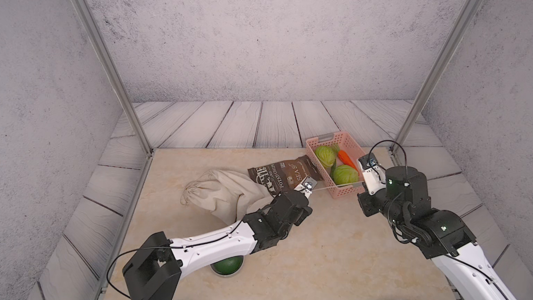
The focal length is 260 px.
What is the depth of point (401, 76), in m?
1.001
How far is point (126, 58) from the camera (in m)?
0.937
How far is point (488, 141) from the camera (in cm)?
76.9
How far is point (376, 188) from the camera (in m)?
0.602
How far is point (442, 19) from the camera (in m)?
0.850
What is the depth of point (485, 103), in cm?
78.2
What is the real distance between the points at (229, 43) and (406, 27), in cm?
59.3
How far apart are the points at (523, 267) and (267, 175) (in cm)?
80.4
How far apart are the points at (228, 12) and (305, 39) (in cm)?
27.3
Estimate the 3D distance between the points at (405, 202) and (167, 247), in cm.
45.3
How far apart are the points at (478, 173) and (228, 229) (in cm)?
79.7
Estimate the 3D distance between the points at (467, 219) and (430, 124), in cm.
37.9
